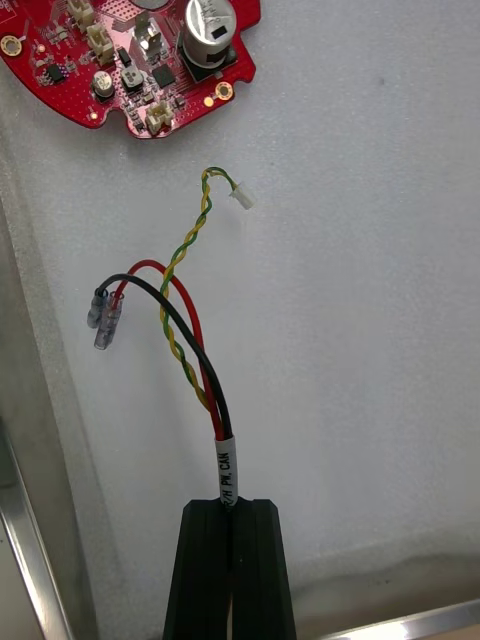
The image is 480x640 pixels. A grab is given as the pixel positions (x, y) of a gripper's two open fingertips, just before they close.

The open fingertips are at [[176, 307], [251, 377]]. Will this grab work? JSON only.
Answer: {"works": false, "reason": "finger_hits_object"}

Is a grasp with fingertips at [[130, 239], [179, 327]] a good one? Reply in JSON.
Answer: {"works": true}

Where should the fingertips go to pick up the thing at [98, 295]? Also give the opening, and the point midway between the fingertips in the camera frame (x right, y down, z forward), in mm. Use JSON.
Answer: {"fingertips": [[110, 217], [180, 355]], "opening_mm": 57, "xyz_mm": [-32, -11, 148]}

